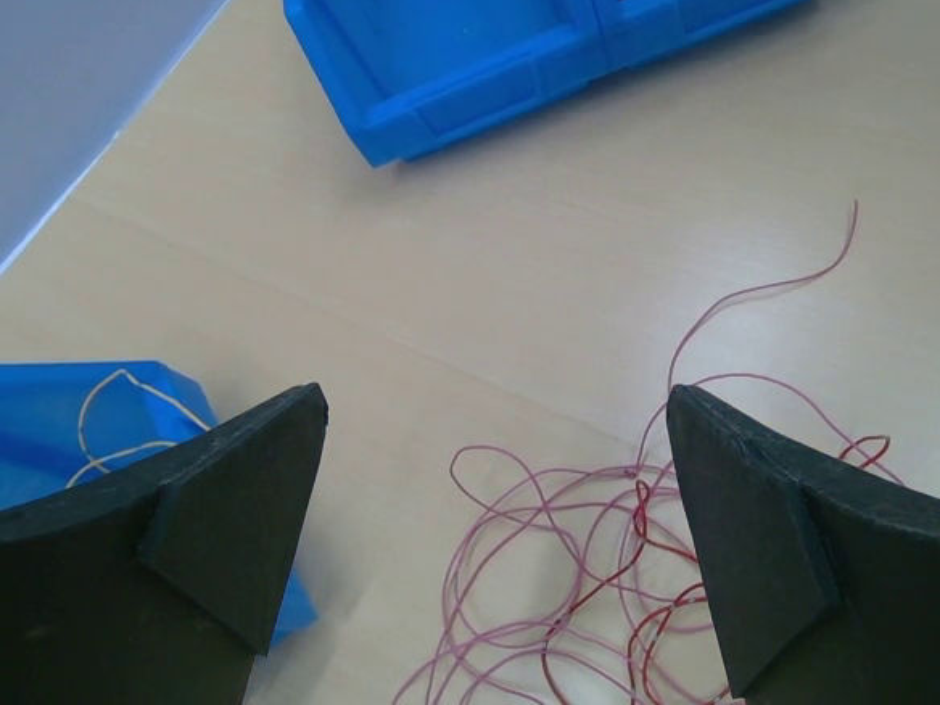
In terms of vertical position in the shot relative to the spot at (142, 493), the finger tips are further up.
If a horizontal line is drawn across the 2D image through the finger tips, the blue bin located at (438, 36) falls above it.
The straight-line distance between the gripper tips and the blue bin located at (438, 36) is 375 millimeters.
